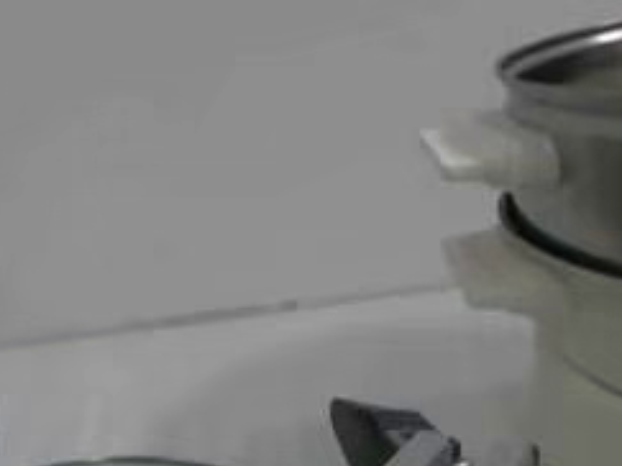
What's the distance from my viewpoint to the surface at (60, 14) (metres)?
Roughly 0.663 metres.
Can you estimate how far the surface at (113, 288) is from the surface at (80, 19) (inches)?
Roughly 9.2 inches.
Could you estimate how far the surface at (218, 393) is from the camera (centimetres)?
Roughly 61.2 centimetres.
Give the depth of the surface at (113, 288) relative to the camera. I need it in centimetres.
Roughly 73.1 centimetres.
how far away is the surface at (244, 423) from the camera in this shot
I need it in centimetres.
Roughly 56.5 centimetres.
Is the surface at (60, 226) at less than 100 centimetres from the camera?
Yep.
